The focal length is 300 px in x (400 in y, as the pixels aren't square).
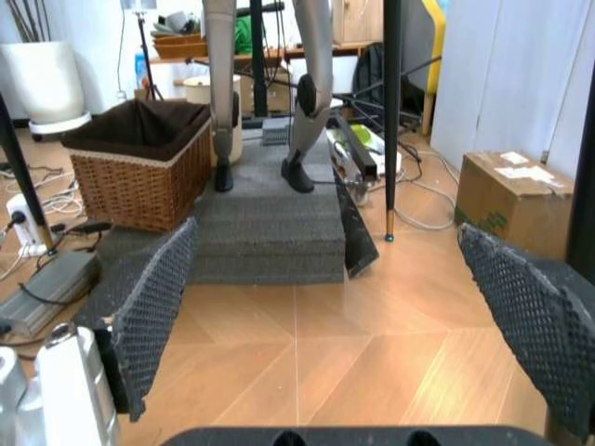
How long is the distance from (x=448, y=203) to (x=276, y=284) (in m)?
0.763

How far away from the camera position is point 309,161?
4.212 ft

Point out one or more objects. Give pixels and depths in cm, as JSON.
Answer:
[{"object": "wicker basket", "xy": [137, 162], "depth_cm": 83.0}, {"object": "grey foam mat", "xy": [271, 224], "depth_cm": 92.5}]

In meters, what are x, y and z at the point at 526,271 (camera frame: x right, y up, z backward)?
(0.067, -0.010, -0.086)

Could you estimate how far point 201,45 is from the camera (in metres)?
1.929

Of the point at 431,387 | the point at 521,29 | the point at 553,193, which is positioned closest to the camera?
the point at 431,387

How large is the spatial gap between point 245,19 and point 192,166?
3.996ft

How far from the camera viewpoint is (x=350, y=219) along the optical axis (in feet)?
3.300

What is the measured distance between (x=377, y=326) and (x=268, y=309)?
11.49 inches

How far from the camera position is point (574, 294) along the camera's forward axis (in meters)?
0.077

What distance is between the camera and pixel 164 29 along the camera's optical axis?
1944 millimetres

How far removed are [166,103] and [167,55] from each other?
1.004m

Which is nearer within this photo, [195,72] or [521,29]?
[521,29]

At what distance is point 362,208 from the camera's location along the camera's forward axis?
118.9 cm

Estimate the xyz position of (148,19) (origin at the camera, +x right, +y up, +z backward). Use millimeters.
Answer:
(-1029, 1080, -2099)

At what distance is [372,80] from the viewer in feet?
6.604

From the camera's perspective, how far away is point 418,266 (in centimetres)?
92.5

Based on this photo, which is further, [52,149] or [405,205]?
[52,149]
